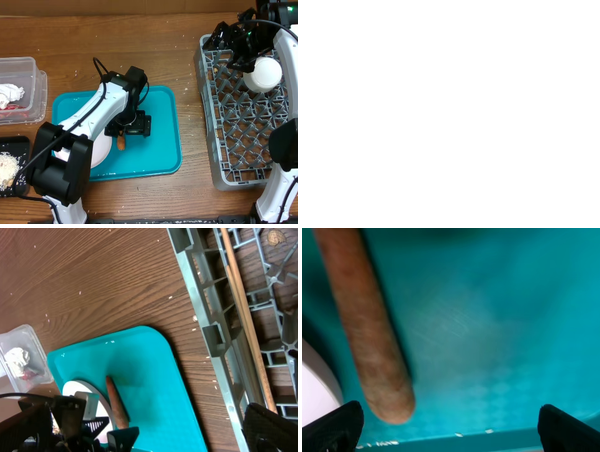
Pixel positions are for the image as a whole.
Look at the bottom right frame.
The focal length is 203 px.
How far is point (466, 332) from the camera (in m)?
0.121
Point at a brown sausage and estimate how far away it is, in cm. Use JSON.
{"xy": [370, 334], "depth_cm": 9.6}
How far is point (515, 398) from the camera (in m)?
0.165
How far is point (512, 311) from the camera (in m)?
0.115
